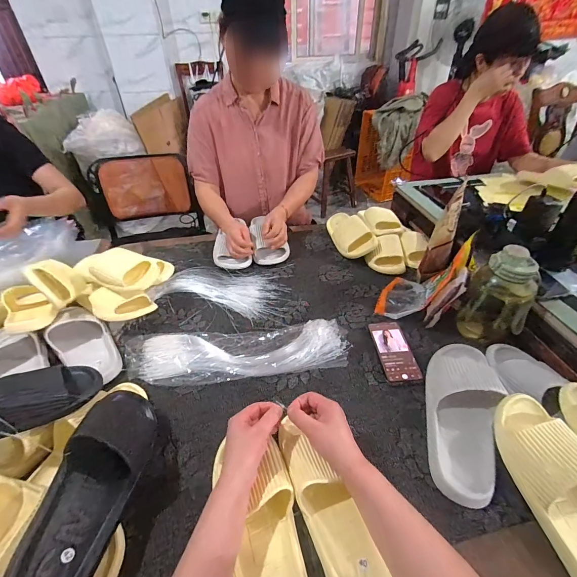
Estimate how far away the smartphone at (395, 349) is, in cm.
66.9
